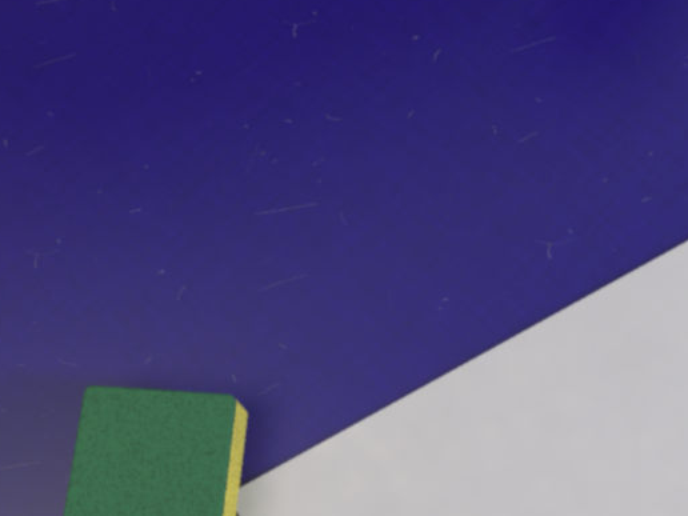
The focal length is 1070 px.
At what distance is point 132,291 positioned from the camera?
0.53 meters

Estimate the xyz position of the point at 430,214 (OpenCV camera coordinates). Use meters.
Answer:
(0.042, -0.022, 0.529)

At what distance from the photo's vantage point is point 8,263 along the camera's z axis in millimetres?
541

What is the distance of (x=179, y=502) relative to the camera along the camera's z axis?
459 mm

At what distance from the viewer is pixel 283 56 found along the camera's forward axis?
56.6cm

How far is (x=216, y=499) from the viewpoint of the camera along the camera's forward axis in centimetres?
45.8

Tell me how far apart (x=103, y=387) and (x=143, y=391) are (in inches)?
0.73

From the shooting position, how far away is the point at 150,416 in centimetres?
47.3

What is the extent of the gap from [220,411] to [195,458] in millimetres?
23

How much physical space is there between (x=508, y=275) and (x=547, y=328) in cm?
3.2

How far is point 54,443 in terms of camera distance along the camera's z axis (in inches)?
20.01

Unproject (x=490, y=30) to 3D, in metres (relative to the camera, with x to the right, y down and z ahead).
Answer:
(0.076, -0.119, 0.560)

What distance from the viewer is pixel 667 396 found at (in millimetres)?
487

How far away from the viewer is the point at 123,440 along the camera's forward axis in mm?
470

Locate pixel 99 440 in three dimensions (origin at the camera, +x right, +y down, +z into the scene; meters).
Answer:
(-0.107, 0.080, 0.471)
